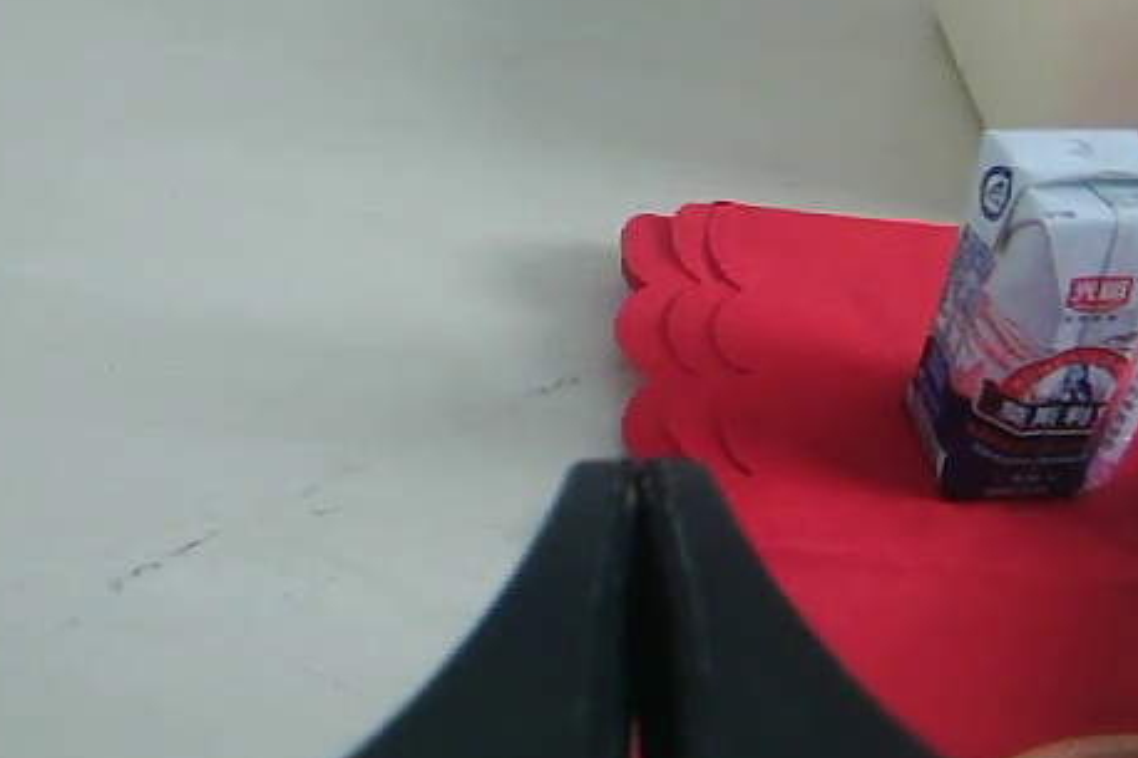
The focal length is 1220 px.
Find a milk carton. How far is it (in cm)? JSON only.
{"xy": [1084, 264], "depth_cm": 29.6}
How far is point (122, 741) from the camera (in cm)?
27.9
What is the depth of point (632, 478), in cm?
11.0
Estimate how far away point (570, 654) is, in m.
0.081
